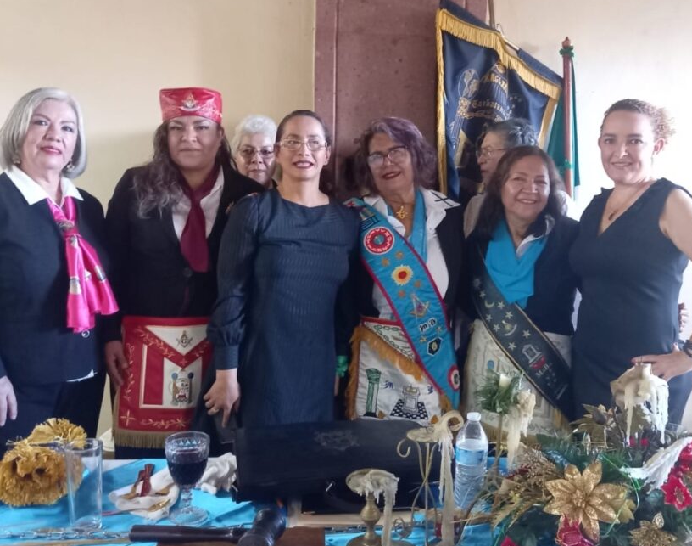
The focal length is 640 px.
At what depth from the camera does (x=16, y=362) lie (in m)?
1.45

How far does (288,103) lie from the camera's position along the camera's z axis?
234 cm

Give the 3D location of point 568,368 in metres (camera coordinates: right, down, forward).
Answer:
(0.57, 0.24, 1.63)

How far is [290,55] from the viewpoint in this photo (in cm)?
233

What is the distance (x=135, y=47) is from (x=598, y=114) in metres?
1.75

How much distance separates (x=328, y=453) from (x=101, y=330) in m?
0.88

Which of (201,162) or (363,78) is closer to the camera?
(201,162)

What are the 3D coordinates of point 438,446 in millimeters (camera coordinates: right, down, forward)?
(149, 278, 1023)

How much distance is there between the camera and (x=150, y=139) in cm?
233

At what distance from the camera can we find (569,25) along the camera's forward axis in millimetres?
2430

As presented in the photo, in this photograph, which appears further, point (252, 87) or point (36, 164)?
point (252, 87)

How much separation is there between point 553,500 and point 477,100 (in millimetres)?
1494

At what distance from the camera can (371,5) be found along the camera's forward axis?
76.6 inches

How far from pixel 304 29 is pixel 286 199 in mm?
1047

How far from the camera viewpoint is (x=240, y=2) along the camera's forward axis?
2.31 metres

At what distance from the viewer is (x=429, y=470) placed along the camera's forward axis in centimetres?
94

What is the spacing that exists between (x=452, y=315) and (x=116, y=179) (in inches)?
53.4

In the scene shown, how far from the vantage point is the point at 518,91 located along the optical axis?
2.12m

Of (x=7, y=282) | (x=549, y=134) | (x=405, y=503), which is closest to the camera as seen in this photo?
(x=405, y=503)

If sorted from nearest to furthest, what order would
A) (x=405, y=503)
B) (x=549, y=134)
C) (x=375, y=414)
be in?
(x=405, y=503) → (x=375, y=414) → (x=549, y=134)

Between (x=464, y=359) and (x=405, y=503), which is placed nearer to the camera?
(x=405, y=503)

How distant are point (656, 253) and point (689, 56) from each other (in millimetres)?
1479

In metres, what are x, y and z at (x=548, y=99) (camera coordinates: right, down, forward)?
(0.70, -0.60, 2.22)
